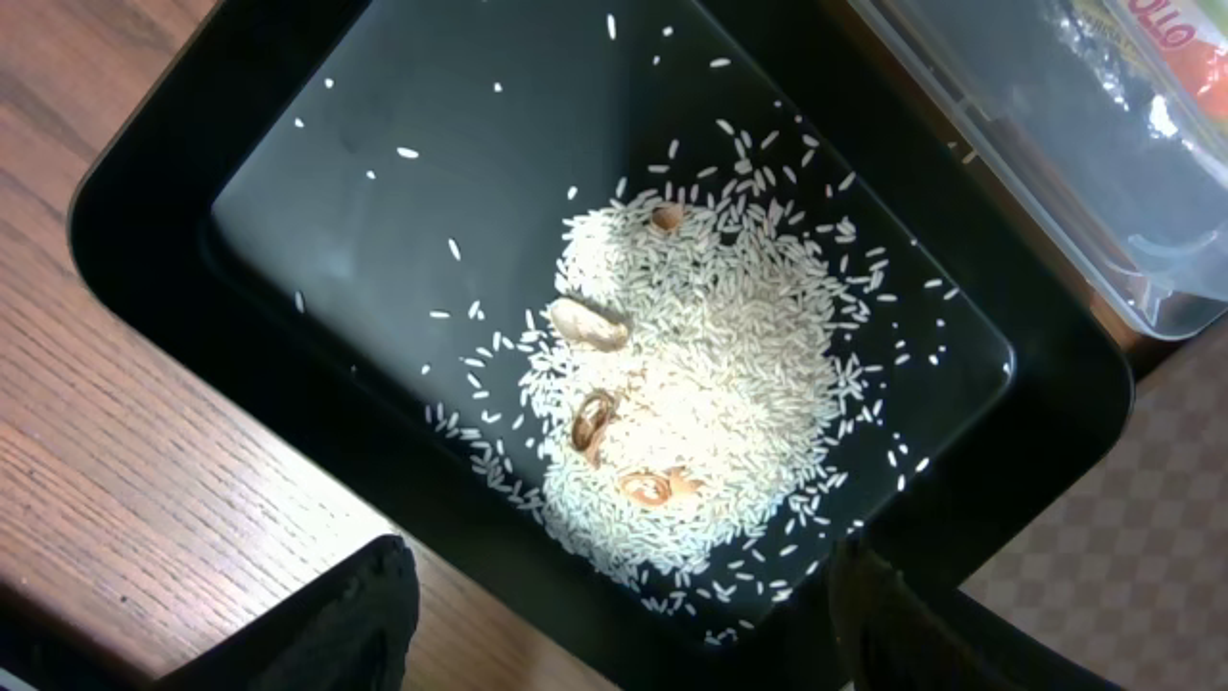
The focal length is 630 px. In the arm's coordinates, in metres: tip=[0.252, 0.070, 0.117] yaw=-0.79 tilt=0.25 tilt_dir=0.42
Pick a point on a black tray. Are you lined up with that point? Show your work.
Black tray: at (194, 262)
Where the gripper would land: (585, 366)
Error right in the image ≈ -0.126 m
Error up in the image ≈ 0.035 m
Image right, in the arm's axes = (cos(yaw), sin(yaw)) = (cos(-0.79), sin(-0.79)) = (0.704, -0.710)
Image up, in the arm's axes = (-sin(yaw), cos(yaw)) = (0.710, 0.704)
Move = error right * image right + error up * image up = -0.126 * (0.704, -0.710) + 0.035 * (0.710, 0.704) = (-0.064, 0.114) m
New position = tip + move = (0.252, 0.070) + (-0.064, 0.114) = (0.188, 0.184) m
Length of the move = sqrt((-0.064)^2 + 0.114^2) = 0.131 m
Lined up (within 0.02 m)? 0.131 >= 0.02, so no
